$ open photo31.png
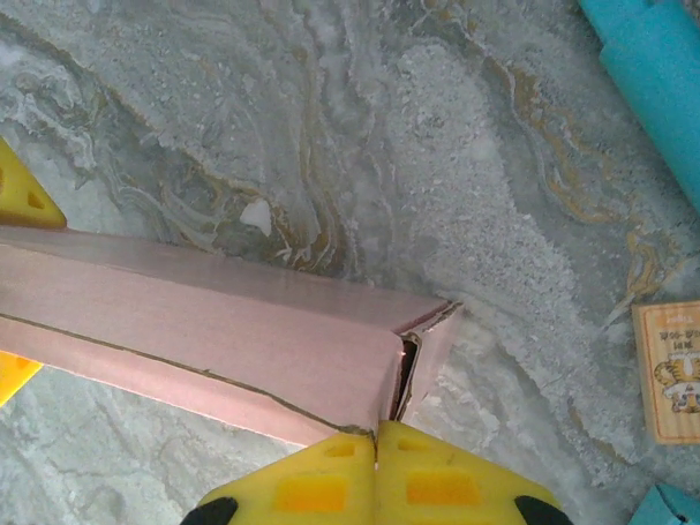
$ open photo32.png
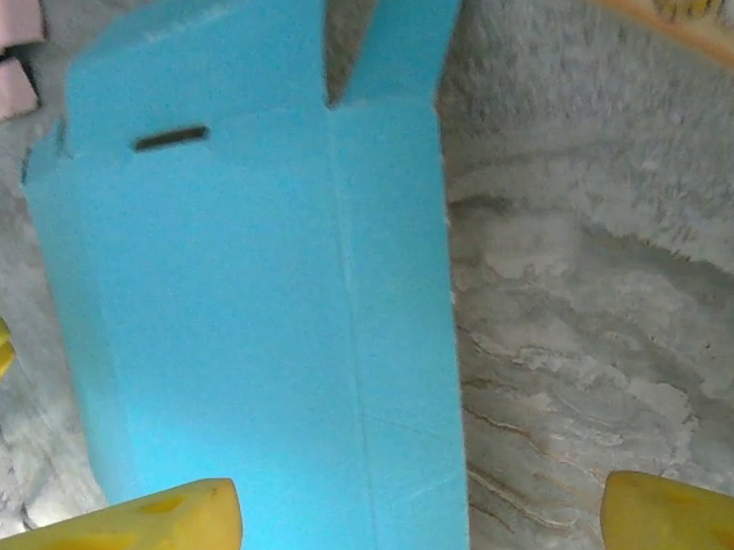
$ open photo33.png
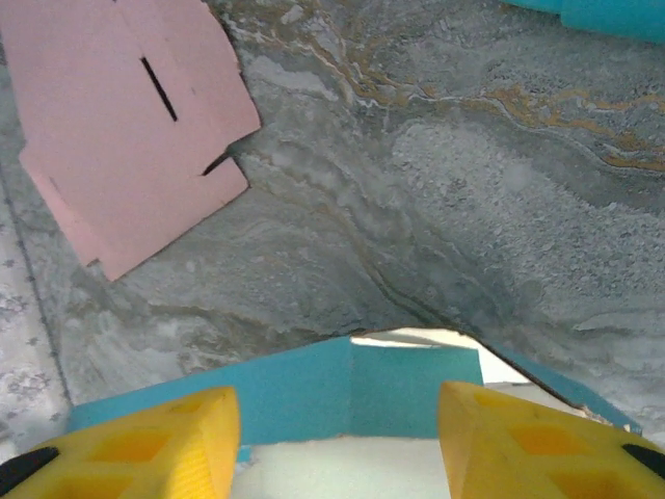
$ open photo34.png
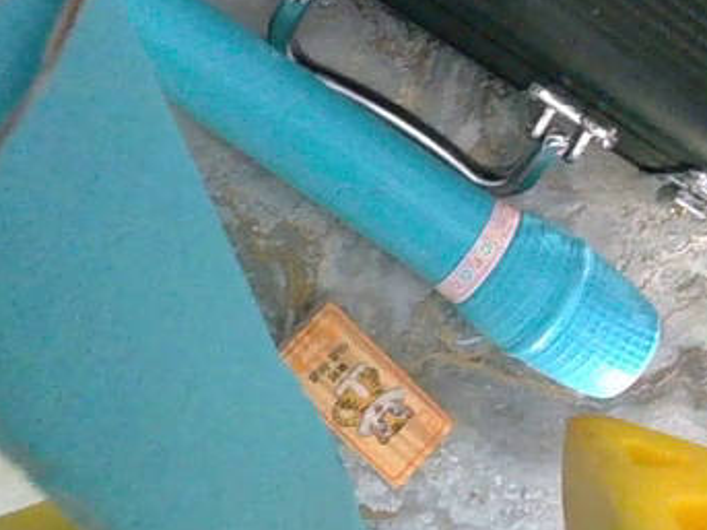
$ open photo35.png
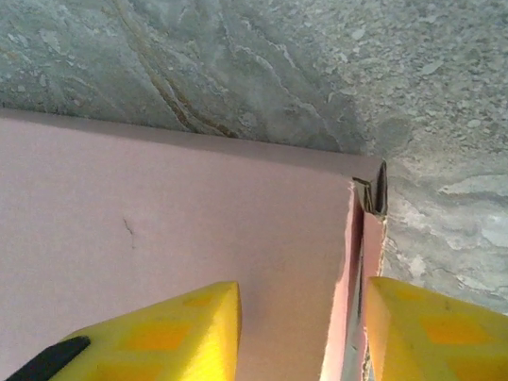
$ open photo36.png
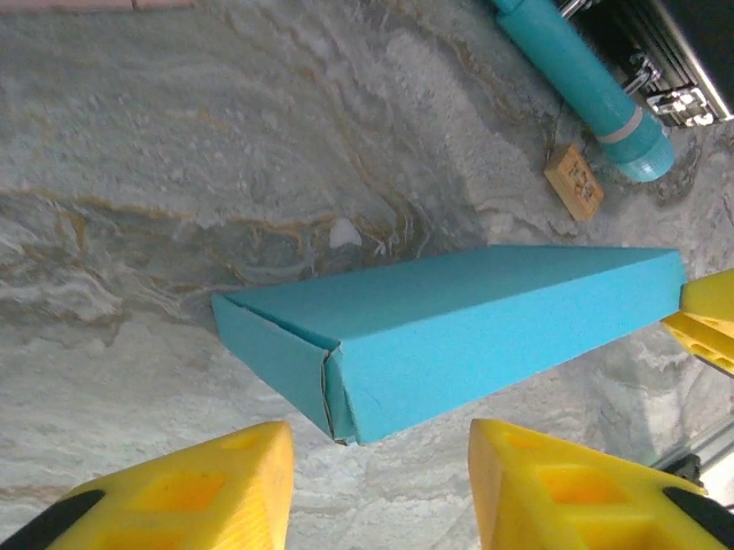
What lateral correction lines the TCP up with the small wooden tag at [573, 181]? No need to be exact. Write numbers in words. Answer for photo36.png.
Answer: one hundred fifty-five millimetres right
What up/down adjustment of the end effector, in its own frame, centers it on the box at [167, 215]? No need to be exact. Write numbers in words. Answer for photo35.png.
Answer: thirteen millimetres up
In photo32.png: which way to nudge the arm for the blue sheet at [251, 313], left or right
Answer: left
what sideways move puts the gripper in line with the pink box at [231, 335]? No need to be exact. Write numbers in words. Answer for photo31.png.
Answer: thirty-six millimetres left
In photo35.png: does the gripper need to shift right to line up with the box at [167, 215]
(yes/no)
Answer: no
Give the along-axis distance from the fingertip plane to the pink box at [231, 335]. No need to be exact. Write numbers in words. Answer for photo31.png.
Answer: twenty-six millimetres
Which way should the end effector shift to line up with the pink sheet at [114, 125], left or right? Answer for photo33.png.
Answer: left
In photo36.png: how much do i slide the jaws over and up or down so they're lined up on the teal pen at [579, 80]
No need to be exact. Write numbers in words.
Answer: one hundred forty-eight millimetres right; sixty millimetres up
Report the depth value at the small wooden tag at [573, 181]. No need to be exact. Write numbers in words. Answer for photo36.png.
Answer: three hundred fifty-five millimetres
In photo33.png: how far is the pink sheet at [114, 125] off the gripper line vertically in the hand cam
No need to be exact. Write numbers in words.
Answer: twenty-five millimetres up
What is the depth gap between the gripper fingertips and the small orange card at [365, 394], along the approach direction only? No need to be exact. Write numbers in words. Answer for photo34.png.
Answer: one hundred thirty-five millimetres
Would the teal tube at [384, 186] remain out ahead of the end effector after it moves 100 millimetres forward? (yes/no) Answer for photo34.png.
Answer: yes
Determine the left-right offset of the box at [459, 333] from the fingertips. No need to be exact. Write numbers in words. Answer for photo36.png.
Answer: twenty-six millimetres right
